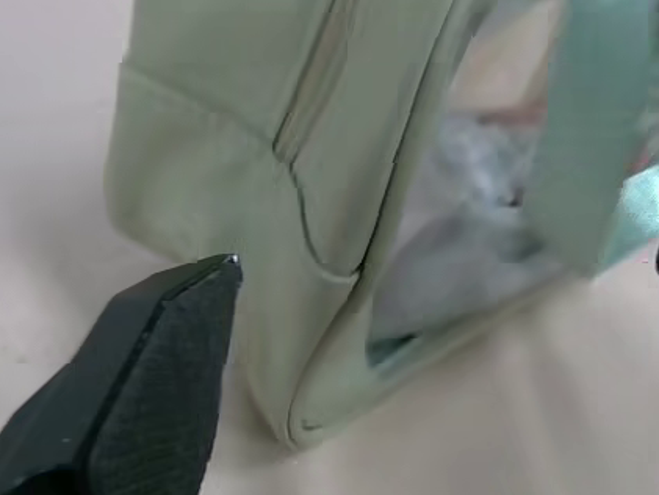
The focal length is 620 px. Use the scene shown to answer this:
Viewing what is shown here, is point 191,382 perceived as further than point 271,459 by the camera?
No

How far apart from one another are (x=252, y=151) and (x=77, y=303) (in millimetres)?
100

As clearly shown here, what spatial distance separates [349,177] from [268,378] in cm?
5.9

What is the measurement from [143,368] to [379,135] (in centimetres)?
5.7

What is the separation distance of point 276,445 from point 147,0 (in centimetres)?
11.8

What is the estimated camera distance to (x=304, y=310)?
0.422 ft

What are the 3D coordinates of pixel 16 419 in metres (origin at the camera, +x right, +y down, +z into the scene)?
(-0.031, 0.017, 0.066)

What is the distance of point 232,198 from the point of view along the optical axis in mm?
140

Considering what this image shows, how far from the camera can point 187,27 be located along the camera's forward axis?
0.14m

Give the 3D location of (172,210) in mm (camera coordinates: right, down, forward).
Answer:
(-40, -10, 164)

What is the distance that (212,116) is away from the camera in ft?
0.45

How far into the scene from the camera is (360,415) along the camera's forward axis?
186 mm

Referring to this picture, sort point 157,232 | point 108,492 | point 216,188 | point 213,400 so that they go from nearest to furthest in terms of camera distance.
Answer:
point 108,492, point 213,400, point 216,188, point 157,232

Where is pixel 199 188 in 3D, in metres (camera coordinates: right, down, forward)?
(-0.030, -0.014, 0.150)

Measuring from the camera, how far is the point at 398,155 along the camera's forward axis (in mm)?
106

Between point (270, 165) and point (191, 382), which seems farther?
point (270, 165)

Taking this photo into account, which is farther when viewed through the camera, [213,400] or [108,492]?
[213,400]

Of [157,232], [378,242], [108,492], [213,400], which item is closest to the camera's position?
[108,492]

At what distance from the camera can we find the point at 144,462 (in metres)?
0.07

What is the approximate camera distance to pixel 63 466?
5.8 cm

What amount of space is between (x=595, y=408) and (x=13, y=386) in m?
0.18

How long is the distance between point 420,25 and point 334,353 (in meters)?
0.08

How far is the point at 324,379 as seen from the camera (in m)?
0.15
